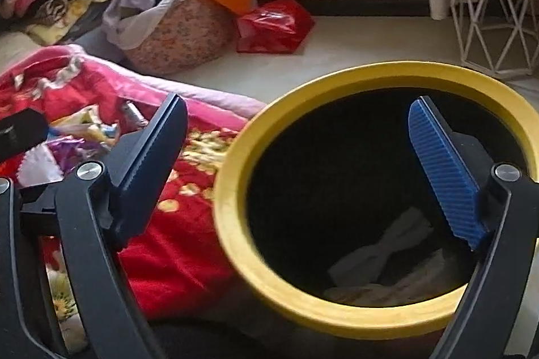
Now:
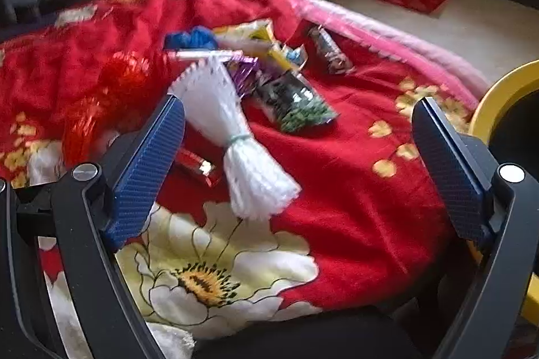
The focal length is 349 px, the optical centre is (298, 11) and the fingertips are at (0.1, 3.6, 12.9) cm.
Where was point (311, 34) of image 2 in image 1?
[122, 109]
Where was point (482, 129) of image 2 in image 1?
[238, 159]
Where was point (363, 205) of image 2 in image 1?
[153, 237]
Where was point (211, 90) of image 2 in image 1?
[41, 169]
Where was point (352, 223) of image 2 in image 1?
[147, 251]
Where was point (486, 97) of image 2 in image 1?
[244, 131]
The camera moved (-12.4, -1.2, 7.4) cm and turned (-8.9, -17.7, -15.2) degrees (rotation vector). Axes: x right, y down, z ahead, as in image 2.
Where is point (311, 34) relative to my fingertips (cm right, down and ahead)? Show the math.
In image 1: (122, 109)
Lens distortion: too large to triangulate
Depth by eye ≈ 38.1 cm
Right of the camera = (x − centre x) × depth ÷ focal length = (311 − 298) × 38.1 ÷ 349 = 1.4 cm
Down from the camera = (y − centre y) × depth ÷ focal length = (34 − 11) × 38.1 ÷ 349 = 2.5 cm
Offset = (right, down, depth) − fingertips = (1.4, 2.5, 38.1) − (0.1, 3.6, 12.9) = (1.3, -1.1, 25.2) cm
If I closed now, would that point be between the fingertips? no
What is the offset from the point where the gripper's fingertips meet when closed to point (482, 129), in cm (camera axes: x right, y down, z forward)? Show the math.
In image 1: (238, 159)
Lens distortion: too large to triangulate
Depth by eye ≈ 21.7 cm
Right of the camera ≈ 13.4 cm
Down from the camera ≈ 8.6 cm
Offset = (right, down, depth) − fingertips = (13.4, 8.6, 21.7) − (0.1, 3.6, 12.9) = (13.3, 5.0, 8.8) cm
If I closed now, would that point be between the fingertips? no
